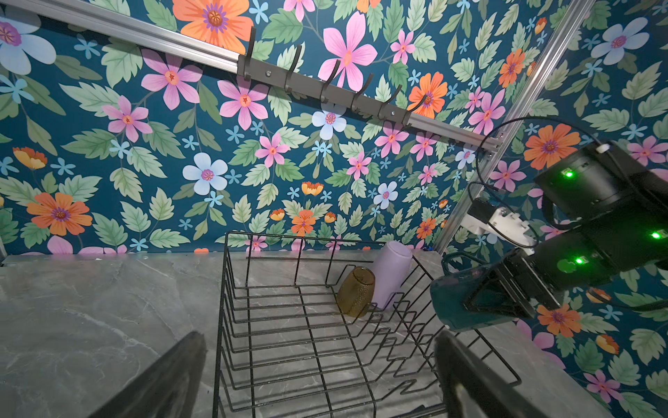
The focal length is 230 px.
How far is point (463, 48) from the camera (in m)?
0.563
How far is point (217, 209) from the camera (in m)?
0.550
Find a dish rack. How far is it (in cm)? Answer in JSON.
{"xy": [304, 360], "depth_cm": 41.4}
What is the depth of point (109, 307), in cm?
39.7
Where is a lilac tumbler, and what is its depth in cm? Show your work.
Position in the image: (390, 267)
Edge pixels: (377, 307), (399, 242)
Size in pixels = sqrt((399 - 377)**2 + (307 - 242)**2) = 69 px
Actual size ~ 14.4 cm
Depth = focal length * actual size / size in pixels = 230 * 14.4 / 69 = 48.0 cm
